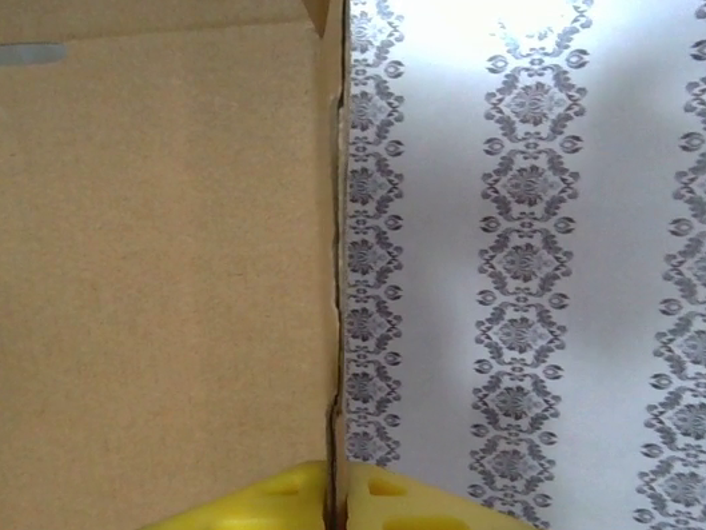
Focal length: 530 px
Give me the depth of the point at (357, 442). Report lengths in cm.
48.5 cm
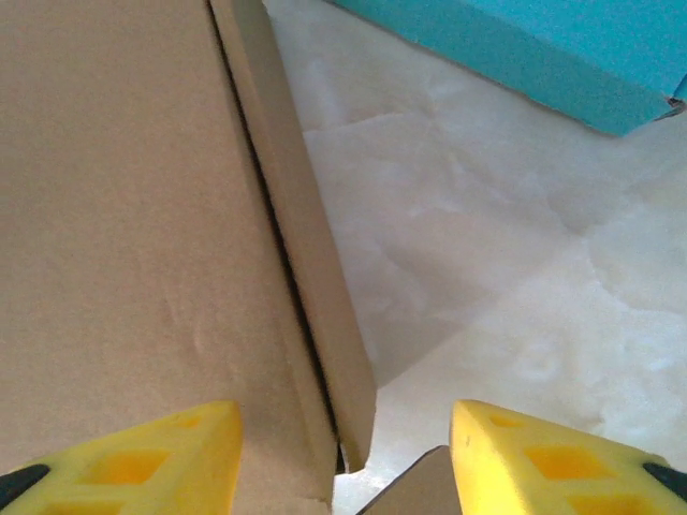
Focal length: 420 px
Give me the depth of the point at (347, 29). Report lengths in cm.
15.2 cm
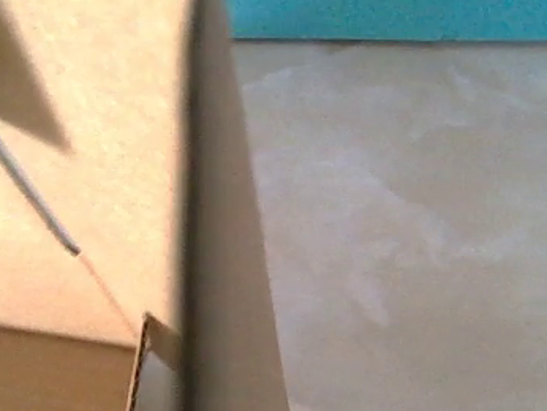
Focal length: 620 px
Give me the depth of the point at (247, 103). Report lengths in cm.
21.1 cm
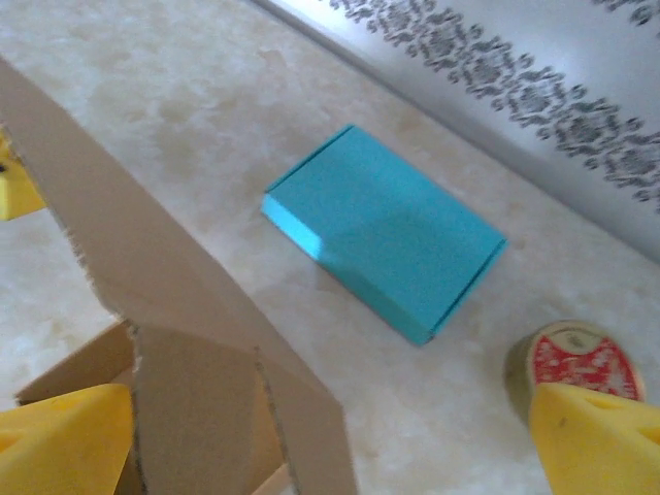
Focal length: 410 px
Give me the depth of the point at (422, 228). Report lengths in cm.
37.7 cm
